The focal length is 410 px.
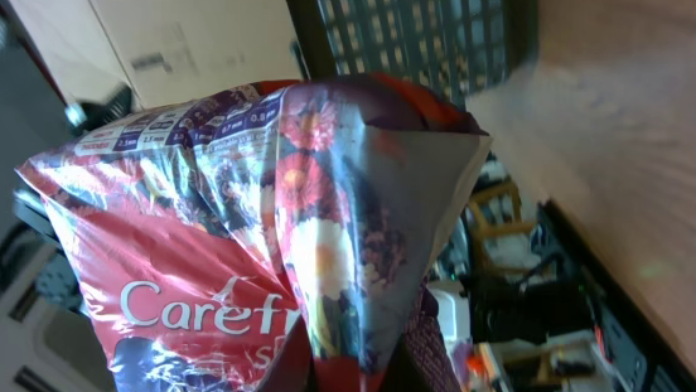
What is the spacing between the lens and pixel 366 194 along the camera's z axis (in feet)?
0.22

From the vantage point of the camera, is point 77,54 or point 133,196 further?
point 77,54

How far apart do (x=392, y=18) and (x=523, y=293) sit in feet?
1.13

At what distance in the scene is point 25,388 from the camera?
1.58m

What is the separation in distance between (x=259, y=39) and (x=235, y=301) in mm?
814

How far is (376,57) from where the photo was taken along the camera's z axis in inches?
18.00

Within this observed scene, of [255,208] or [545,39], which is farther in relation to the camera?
[545,39]

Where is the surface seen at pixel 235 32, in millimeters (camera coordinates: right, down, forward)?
(-227, -330, 811)

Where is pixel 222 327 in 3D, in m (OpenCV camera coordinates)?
(-0.031, 0.032, 0.100)

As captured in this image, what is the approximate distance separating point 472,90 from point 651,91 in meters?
0.21

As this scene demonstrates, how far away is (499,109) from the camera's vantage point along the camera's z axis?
0.69 m

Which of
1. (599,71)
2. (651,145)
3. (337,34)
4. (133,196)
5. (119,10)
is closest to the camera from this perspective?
(133,196)

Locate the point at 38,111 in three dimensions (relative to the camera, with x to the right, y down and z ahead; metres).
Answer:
(-2.279, -0.622, 2.949)

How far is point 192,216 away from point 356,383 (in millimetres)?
54

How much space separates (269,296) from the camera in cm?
9.6

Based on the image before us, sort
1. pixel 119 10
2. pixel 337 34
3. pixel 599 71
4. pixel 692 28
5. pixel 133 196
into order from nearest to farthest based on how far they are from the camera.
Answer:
pixel 133 196
pixel 692 28
pixel 599 71
pixel 337 34
pixel 119 10

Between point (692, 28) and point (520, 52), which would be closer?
point (692, 28)

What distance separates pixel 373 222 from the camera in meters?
0.07

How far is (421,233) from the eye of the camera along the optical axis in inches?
2.78

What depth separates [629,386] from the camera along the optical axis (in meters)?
0.43

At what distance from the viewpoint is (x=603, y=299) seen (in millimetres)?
450

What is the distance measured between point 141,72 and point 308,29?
0.57 m

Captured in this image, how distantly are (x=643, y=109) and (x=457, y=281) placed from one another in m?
0.25
